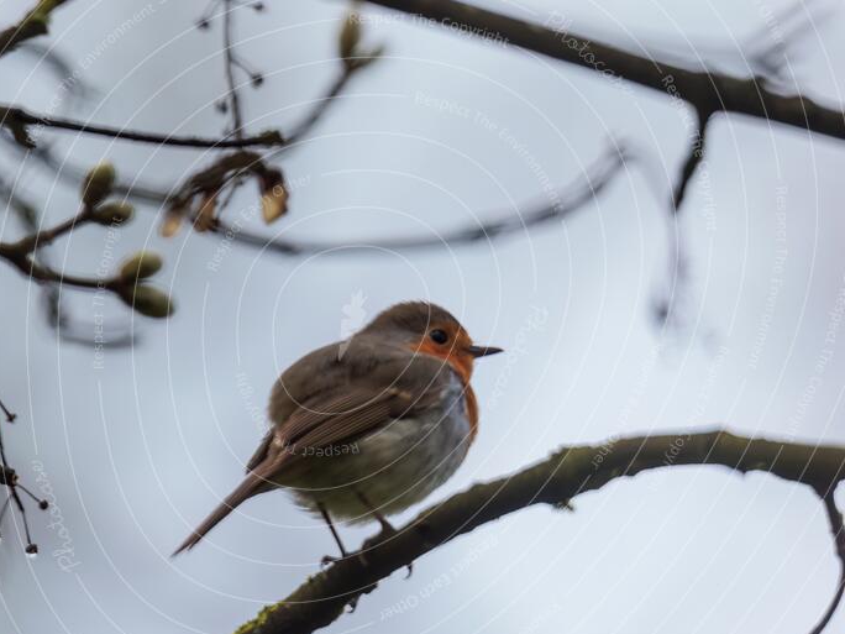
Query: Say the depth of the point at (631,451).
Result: Roughly 50.9 centimetres.
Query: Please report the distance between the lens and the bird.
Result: It's roughly 54.5 centimetres from the lens.
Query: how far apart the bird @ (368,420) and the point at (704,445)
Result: It's about 10.7 centimetres.
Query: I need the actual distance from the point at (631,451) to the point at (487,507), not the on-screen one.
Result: ~4.7 centimetres
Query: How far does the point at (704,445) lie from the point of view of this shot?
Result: Its depth is about 51.4 centimetres.
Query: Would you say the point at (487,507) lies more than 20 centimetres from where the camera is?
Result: yep
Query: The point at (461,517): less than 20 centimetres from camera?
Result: nope
